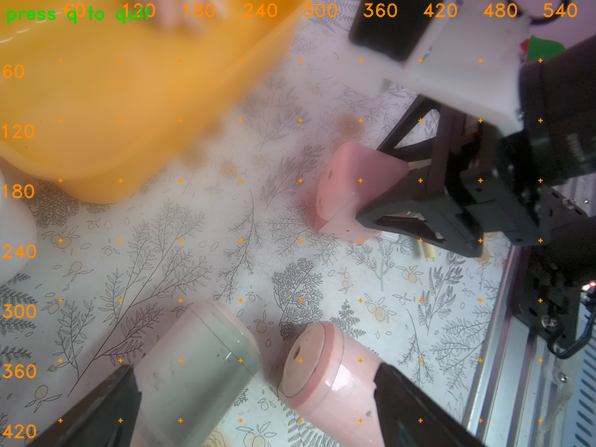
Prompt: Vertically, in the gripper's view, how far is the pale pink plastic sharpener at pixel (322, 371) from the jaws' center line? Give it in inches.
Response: 1.5 down

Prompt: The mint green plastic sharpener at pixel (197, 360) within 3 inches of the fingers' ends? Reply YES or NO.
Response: YES.

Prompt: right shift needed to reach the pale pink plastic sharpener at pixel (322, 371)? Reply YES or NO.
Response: YES.

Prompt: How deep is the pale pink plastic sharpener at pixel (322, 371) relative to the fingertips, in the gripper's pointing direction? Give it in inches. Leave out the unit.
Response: 1.0

